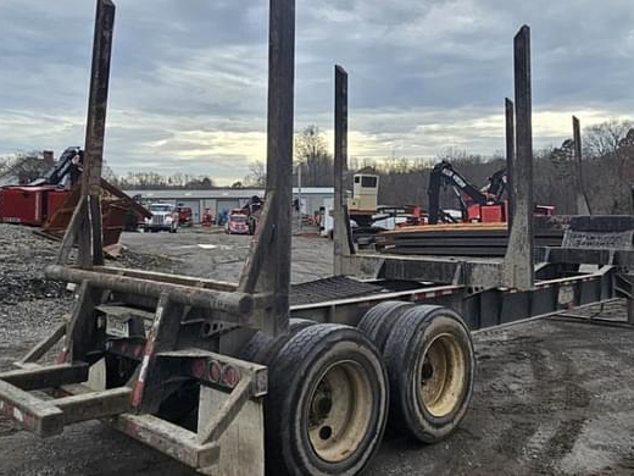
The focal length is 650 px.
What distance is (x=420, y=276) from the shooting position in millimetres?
6643

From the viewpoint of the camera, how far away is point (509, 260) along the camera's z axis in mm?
5624

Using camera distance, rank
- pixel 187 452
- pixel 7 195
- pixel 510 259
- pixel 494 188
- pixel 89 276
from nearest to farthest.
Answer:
pixel 187 452, pixel 89 276, pixel 510 259, pixel 7 195, pixel 494 188

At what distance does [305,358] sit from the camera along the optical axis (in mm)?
3599

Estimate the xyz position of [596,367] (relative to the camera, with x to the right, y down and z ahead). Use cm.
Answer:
(298, 138, 681)

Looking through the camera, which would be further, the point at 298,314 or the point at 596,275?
the point at 596,275

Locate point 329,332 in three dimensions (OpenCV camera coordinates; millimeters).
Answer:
(75, 551, 3775)

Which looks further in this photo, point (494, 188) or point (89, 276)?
point (494, 188)

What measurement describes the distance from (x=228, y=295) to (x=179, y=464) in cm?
145

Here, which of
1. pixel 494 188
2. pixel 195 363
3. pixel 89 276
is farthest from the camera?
pixel 494 188

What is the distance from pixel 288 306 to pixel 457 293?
7.97 feet

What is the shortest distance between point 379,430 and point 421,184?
58.7m

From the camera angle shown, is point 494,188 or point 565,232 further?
point 494,188

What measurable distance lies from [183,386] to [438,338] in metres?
1.88

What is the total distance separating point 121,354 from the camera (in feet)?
13.9

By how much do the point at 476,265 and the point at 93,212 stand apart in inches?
130

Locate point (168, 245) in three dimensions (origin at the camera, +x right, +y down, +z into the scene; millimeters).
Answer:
(-5478, 294, 24146)

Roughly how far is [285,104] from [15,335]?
6.24m

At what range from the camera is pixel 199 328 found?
12.6ft

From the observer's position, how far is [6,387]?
3.74 meters

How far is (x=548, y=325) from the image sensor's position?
30.6 feet

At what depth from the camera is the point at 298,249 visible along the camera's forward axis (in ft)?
84.9

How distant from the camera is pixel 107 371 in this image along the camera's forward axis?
440 centimetres
